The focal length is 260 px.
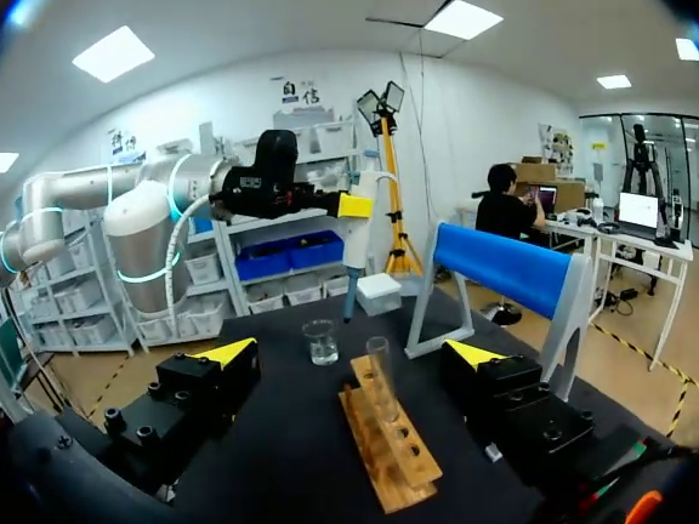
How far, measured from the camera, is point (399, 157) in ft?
8.026

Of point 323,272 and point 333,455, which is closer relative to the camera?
point 333,455

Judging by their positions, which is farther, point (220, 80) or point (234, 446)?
point (220, 80)

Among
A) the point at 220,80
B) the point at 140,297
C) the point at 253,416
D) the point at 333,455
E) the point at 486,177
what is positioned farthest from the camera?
the point at 486,177

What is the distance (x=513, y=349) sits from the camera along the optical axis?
0.424 m

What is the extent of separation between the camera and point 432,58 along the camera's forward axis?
7.365 ft

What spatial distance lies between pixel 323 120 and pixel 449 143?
145.2cm

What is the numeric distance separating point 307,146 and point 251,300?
1.345 metres

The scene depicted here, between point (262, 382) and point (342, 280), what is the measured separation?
70.86 inches

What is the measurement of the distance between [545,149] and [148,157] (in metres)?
5.363

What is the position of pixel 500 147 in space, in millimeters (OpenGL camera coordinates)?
(2022, 1515, -2740)

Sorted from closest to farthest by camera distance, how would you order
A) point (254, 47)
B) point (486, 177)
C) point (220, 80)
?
point (254, 47), point (220, 80), point (486, 177)

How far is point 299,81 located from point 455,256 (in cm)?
250.5

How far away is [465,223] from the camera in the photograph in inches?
101.05

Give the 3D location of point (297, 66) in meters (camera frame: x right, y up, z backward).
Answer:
(-0.523, 1.953, -1.976)

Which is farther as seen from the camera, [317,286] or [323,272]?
[323,272]

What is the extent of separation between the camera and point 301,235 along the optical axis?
2.423m

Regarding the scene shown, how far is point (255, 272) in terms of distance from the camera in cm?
185.9

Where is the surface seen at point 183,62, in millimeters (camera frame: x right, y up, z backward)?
(-1569, 1850, -1453)

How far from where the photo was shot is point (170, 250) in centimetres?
25.4

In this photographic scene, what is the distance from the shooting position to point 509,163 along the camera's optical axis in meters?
2.806

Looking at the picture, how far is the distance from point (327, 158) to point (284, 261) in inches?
33.33

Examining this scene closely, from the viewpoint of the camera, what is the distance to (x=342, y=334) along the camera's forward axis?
2.050 feet
